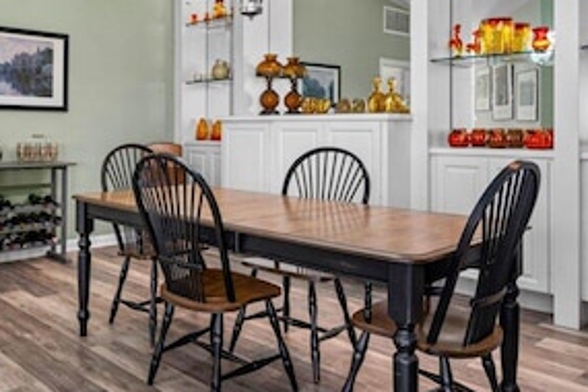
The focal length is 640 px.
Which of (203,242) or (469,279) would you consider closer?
(203,242)

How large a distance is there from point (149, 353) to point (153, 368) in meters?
0.43

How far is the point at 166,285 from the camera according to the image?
265cm

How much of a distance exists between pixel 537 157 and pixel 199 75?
10.2ft

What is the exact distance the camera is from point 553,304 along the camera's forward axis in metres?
3.82

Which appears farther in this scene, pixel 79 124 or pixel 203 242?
pixel 79 124

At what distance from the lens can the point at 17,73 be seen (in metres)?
4.83

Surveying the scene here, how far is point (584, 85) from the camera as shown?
11.7 feet

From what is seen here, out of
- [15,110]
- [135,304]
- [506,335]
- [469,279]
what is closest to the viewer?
[506,335]

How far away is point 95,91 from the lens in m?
5.34

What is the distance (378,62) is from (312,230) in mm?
6484

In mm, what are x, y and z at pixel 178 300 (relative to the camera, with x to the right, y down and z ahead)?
(-457, 397, 2525)

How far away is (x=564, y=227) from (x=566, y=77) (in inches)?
30.6

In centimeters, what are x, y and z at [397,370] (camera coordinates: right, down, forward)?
(28, 48, 199)

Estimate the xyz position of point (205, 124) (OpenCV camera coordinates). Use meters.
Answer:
(-0.82, -0.65, 5.76)

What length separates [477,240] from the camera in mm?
2308

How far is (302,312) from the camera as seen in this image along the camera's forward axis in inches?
149

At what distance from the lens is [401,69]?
889 centimetres

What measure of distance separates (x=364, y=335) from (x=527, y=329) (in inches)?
64.6

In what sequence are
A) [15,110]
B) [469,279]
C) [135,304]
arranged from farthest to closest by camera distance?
[15,110]
[469,279]
[135,304]

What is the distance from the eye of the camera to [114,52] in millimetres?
5416

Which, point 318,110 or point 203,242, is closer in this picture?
point 203,242

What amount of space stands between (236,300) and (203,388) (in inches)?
20.5
